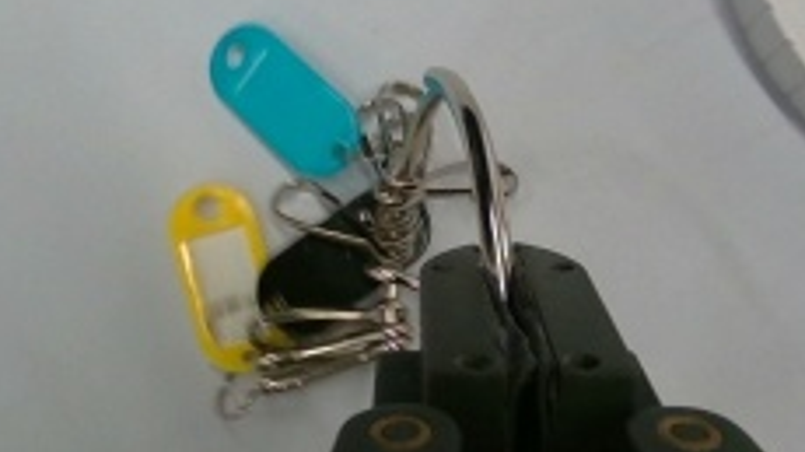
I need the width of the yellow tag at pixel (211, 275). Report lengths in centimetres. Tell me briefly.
The span of the yellow tag at pixel (211, 275) from edge to edge is 1.9 centimetres.

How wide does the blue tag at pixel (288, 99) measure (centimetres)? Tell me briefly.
The blue tag at pixel (288, 99) is roughly 2.1 centimetres across.

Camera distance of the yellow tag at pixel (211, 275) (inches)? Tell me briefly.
From the viewpoint of this photo, the yellow tag at pixel (211, 275) is 7.5 inches away.

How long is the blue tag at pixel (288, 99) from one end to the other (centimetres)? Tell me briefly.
The longest measurement of the blue tag at pixel (288, 99) is around 4.5 centimetres.

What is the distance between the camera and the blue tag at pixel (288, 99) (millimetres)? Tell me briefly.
Looking through the camera, the blue tag at pixel (288, 99) is about 191 millimetres away.

